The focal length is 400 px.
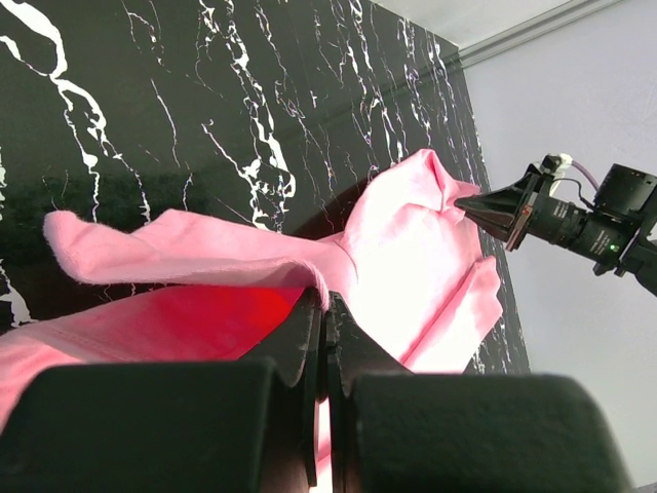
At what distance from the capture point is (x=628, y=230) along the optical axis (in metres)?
0.48

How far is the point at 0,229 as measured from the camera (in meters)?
0.17

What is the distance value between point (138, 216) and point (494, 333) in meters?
0.61

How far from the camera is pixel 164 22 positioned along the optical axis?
25.1cm

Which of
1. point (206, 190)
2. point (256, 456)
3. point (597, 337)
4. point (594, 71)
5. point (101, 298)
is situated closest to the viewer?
point (256, 456)

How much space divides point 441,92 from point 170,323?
0.57 m

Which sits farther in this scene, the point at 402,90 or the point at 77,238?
the point at 402,90

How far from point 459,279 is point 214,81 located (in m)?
0.42

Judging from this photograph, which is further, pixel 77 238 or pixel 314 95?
pixel 314 95

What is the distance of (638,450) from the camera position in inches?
30.68

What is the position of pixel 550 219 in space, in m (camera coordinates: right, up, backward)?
(0.282, 0.040, -0.508)

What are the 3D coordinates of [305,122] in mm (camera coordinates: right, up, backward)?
(-22, 112, -350)

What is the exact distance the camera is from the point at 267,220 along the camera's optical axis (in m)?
0.30

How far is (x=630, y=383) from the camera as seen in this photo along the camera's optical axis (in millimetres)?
759

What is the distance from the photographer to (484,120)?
795 mm

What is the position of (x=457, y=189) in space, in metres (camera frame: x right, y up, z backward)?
(0.184, 0.088, -0.579)

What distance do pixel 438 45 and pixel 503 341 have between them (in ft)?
1.71

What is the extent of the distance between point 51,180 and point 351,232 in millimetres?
237

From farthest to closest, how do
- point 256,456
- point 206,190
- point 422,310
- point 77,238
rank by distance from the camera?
point 422,310, point 206,190, point 77,238, point 256,456

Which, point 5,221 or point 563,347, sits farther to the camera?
point 563,347

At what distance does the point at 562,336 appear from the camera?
0.81 m

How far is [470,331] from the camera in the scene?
21.86 inches

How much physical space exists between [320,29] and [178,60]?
7.39 inches
